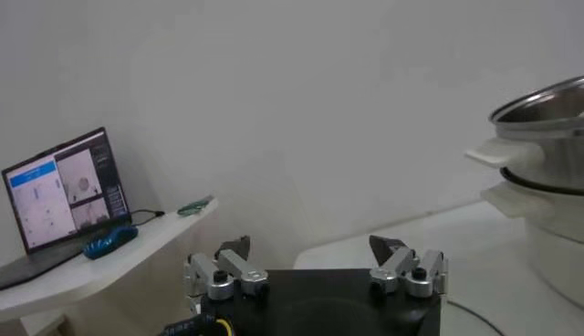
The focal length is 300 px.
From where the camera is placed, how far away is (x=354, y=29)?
642 mm

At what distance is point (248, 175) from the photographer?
0.76m

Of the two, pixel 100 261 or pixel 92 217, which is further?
pixel 92 217

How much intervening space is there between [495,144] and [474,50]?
0.37 meters

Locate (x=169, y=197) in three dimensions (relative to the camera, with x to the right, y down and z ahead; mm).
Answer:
(-346, 74, 823)

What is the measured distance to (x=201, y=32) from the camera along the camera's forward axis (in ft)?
2.33

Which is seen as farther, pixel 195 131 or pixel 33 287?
pixel 195 131

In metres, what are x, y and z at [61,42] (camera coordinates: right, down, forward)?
(-0.619, -0.340, 0.787)

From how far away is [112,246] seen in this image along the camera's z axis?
48.5cm

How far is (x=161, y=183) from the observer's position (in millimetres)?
818

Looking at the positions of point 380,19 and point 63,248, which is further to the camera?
point 63,248

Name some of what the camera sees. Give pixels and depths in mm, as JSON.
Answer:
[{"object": "laptop", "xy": [63, 188], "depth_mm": 778}]

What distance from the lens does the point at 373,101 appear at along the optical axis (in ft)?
2.18

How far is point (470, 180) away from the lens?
0.66 meters

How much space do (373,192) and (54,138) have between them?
90.8cm

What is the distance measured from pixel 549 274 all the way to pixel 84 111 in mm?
1040

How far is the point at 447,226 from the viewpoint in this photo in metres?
0.61

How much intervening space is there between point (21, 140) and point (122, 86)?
15.66 inches
